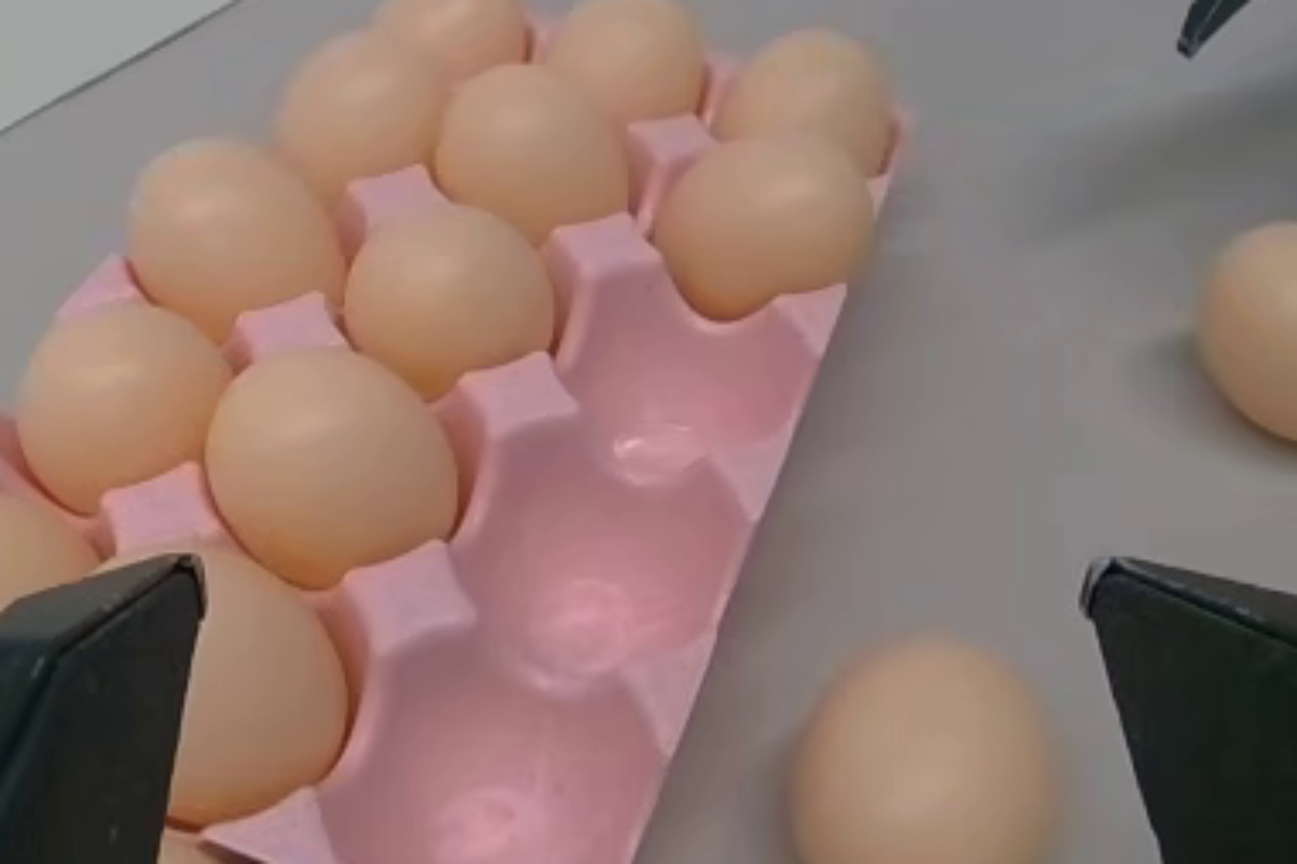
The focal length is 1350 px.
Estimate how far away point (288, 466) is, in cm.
20.6
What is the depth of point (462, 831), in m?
0.21
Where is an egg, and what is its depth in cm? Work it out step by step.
Location: (923, 776)
Endpoints: (799, 748), (1052, 832)
Size in pixels = sqrt((1052 - 799)^2 + (832 - 748)^2) = 267 px
True size: about 3.7 cm
Distance = focal length * true size / size in pixels = 1350 * 3.7 / 267 = 18.7 cm
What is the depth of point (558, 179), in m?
0.27
